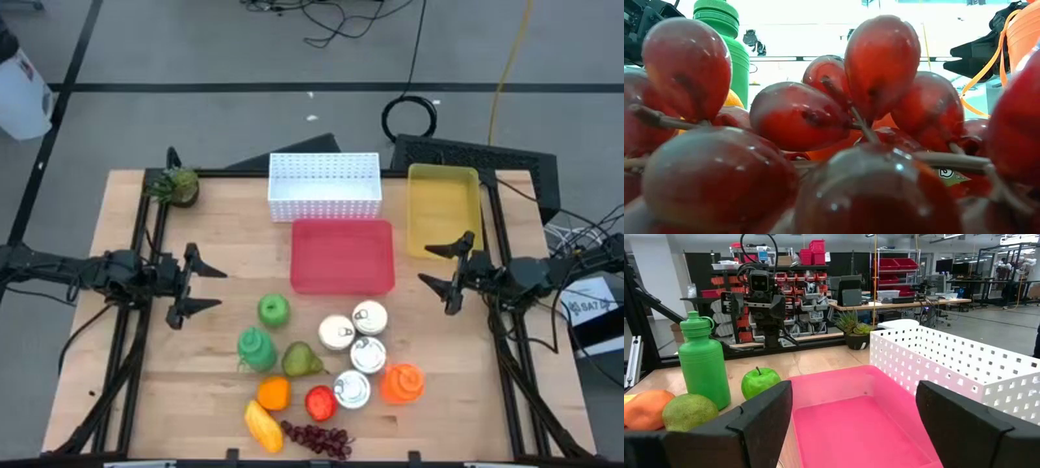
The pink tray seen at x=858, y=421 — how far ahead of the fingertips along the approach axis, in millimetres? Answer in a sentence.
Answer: Along where the gripper points, the separation between its tips and the pink tray seen at x=858, y=421 is 212 mm.
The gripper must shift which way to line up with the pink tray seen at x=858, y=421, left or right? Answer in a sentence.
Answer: Horizontally, the pink tray seen at x=858, y=421 is offset from the gripper to the right.
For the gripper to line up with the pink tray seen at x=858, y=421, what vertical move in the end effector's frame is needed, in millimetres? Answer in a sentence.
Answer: In tool coordinates, the vertical delta from the gripper's pointing axis to the pink tray seen at x=858, y=421 is 193 mm down.
